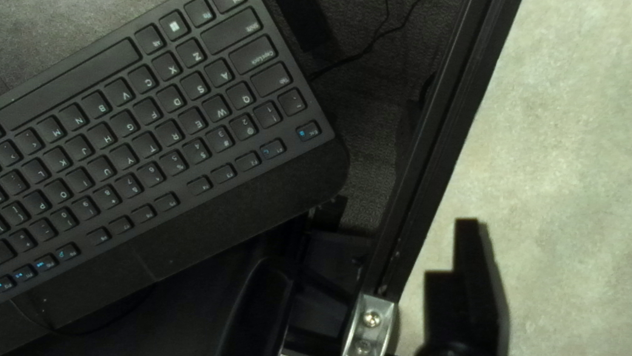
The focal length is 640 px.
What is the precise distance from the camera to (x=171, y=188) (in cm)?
48.0

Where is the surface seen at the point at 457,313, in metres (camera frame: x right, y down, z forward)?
(0.027, 0.026, 0.122)

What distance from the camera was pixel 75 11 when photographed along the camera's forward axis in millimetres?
463

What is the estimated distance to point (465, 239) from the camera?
13.3 centimetres

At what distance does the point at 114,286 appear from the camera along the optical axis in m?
0.537

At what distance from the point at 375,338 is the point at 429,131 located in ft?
0.338

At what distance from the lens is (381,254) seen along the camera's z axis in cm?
30.9

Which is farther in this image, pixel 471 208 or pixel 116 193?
pixel 116 193

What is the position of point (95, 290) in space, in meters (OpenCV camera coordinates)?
(-0.173, 0.090, 0.538)

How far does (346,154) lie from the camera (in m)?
0.466

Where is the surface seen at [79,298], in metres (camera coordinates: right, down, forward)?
(-0.187, 0.097, 0.542)

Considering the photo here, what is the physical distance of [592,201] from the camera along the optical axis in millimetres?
284

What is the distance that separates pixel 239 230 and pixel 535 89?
288mm

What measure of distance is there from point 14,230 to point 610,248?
41.7 centimetres

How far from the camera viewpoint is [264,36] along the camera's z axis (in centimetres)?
43.7

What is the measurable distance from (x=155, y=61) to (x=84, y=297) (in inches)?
8.23

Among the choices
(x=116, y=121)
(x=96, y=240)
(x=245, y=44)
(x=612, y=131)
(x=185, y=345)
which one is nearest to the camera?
(x=612, y=131)

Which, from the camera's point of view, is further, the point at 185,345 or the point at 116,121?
the point at 185,345

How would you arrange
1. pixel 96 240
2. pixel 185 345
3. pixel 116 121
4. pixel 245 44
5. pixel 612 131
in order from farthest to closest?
pixel 185 345, pixel 96 240, pixel 116 121, pixel 245 44, pixel 612 131

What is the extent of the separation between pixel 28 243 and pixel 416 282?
0.328 metres

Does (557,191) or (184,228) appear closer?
(557,191)

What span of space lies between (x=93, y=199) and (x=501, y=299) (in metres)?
0.423

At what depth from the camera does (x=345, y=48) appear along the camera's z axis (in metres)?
1.170
